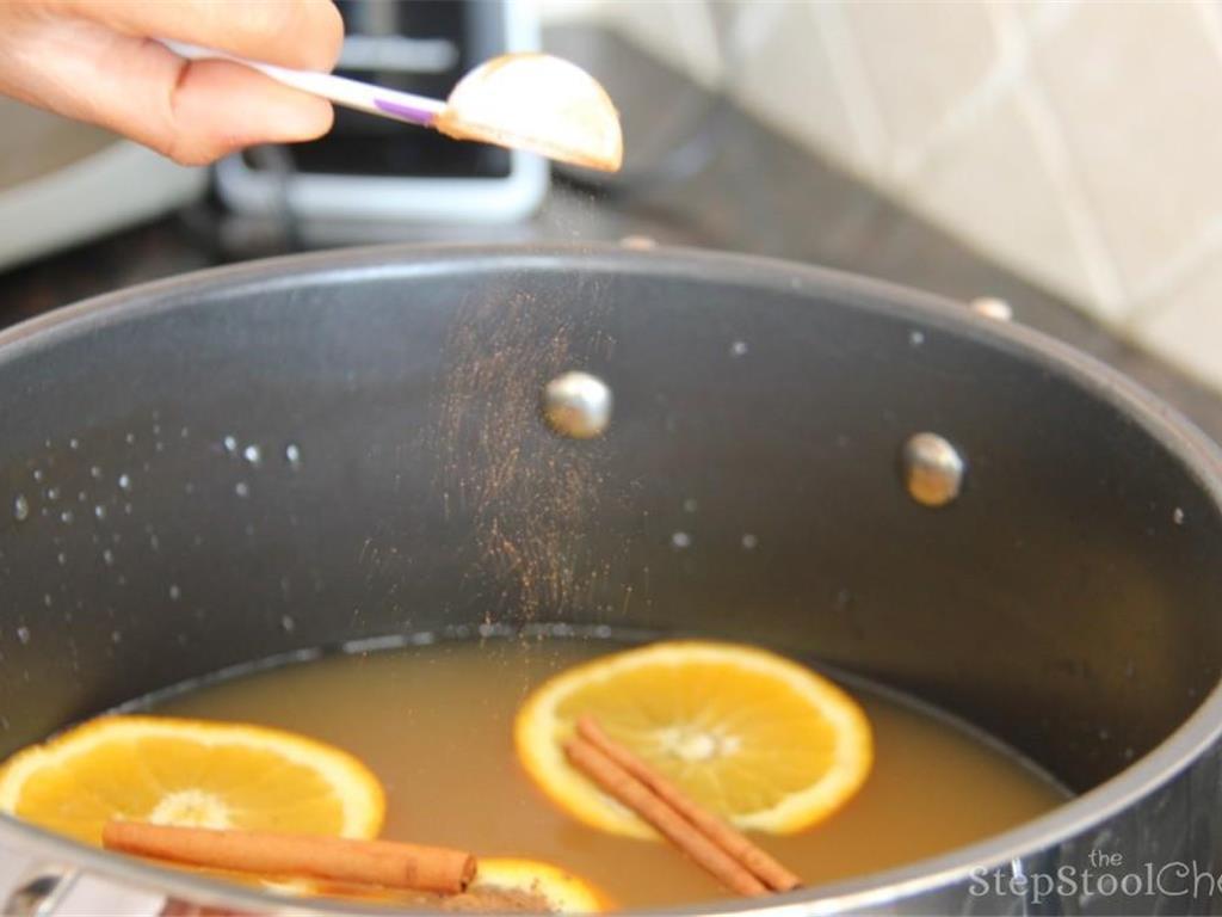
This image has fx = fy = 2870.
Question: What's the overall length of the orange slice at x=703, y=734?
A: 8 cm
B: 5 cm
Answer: A

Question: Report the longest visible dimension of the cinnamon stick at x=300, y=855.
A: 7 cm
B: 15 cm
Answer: A

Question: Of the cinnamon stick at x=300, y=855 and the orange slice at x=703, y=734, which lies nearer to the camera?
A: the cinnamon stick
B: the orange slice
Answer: A

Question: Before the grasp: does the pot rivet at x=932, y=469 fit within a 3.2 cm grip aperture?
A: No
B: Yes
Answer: B

